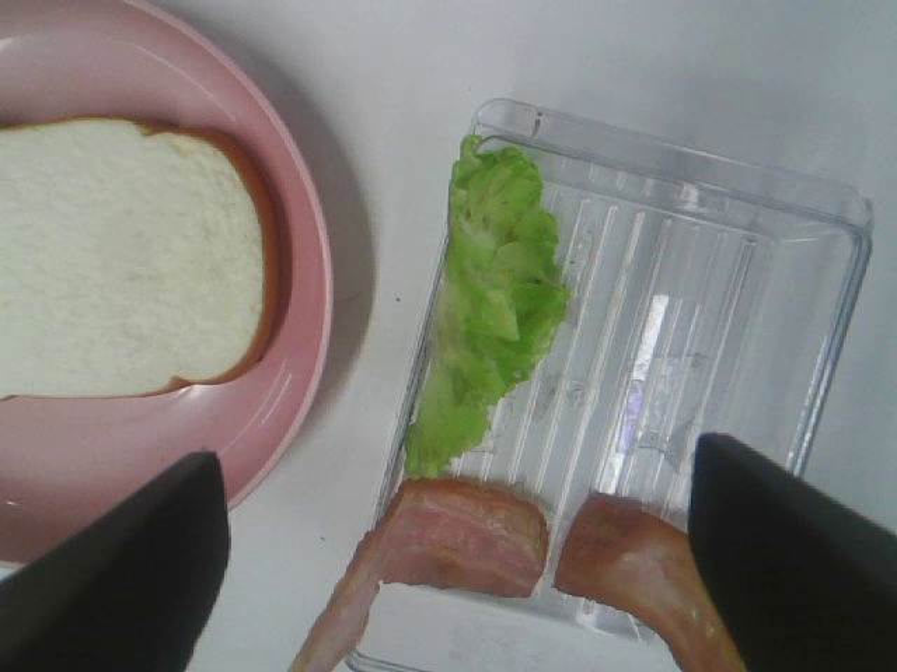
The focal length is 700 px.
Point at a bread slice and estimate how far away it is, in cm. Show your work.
Location: (138, 273)
Opposite edges: (138, 123), (138, 394)
Size in pixels = 394 - 123 = 271 px
Actual size ≈ 9.5 cm
Distance from the camera = focal length · actual size / size in pixels = 700 · 9.5 / 271 = 24.5 cm
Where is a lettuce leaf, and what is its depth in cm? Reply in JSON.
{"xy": [502, 297], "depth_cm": 18.5}
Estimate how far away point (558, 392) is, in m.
0.277
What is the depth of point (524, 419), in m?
0.278
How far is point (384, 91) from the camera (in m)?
0.265
